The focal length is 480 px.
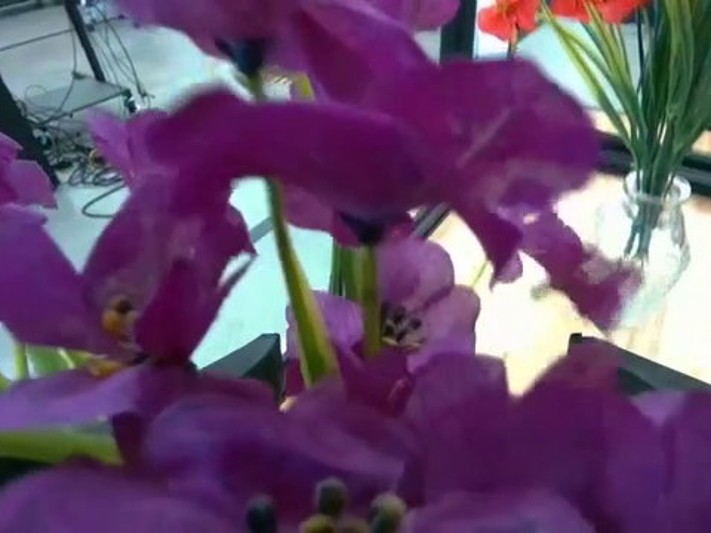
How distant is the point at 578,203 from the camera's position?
53.6cm

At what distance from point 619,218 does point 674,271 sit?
0.188 feet

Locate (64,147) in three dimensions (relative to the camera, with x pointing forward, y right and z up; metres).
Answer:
(2.582, -1.512, 0.621)

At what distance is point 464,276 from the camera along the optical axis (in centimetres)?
46.2

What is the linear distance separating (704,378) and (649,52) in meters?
0.249

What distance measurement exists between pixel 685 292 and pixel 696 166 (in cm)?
23.2

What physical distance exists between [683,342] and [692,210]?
20.8 centimetres

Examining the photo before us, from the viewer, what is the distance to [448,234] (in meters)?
0.512

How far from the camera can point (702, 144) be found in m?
0.612

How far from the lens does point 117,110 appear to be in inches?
109.31

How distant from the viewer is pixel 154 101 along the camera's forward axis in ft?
9.356

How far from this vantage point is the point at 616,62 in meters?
0.288

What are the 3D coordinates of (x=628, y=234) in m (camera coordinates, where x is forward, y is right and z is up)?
(0.347, 0.205, 0.024)

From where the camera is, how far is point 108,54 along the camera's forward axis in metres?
3.300

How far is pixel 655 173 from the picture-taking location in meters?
0.327

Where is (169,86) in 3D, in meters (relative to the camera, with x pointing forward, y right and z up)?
(2.994, -1.129, 1.097)
